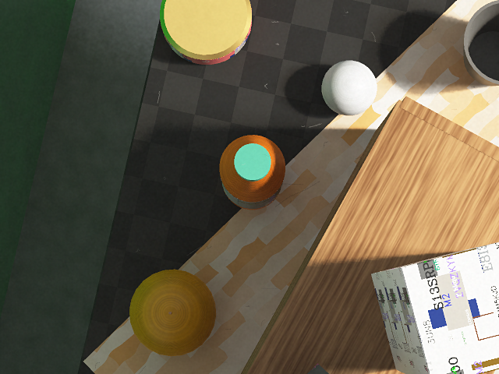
Q1. closer one? the surface at x=5, y=371 / the ball at x=348, y=88
[A] the ball at x=348, y=88 [B] the surface at x=5, y=371
A1. A

Q2. how about the bottle at x=252, y=171, is it farther than 2 m from the camera
[A] Yes [B] No
A2. B

Q3. checking depth order, the surface at x=454, y=333 or the surface at x=238, y=27 nearer the camera?
[A] the surface at x=454, y=333 [B] the surface at x=238, y=27
A3. A

Q4. How far would I have to move to get from the surface at x=330, y=282 to the ball at x=348, y=88 in a straight line?
[A] 0.07 m [B] 0.45 m [C] 0.24 m [D] 0.13 m
A4. C

Q5. Along the viewing direction, how far away is the surface at x=330, y=282?
[A] 1.08 m [B] 0.24 m [C] 0.51 m
A5. A

Q6. Which of the surface at x=191, y=212 or the surface at x=407, y=157 is the shorter distance from the camera?
[A] the surface at x=191, y=212 [B] the surface at x=407, y=157
A6. B

Q7. At what distance from the camera does the surface at x=492, y=82 appear?
[A] 1.24 m [B] 2.53 m
A7. A

